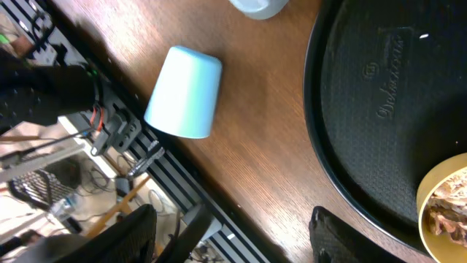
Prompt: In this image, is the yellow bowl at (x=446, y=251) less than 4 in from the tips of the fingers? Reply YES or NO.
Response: NO

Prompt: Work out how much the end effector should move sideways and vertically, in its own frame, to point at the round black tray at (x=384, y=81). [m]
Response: Shift 0.147 m right and 0.020 m up.

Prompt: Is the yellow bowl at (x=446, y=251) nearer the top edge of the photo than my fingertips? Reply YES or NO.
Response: NO.

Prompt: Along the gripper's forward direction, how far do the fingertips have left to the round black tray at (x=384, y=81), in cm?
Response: 15.5 cm ahead.

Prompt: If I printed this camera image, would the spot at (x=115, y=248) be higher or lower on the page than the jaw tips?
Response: In the camera image, the spot at (x=115, y=248) appears lower than the jaw tips.

